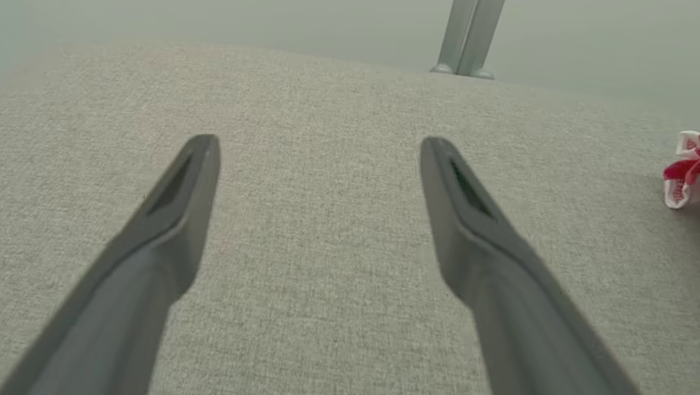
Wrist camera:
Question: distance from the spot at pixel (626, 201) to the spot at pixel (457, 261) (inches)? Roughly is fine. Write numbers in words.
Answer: Eleven inches

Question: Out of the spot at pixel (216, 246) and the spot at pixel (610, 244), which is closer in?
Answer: The spot at pixel (216, 246)

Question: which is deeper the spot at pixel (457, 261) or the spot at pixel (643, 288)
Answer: The spot at pixel (643, 288)

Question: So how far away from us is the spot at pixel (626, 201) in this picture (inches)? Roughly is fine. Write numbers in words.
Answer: Thirteen inches

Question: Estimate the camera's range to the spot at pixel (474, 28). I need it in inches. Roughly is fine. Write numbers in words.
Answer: Twenty-nine inches

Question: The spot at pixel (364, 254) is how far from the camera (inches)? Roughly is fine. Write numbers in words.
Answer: Ten inches

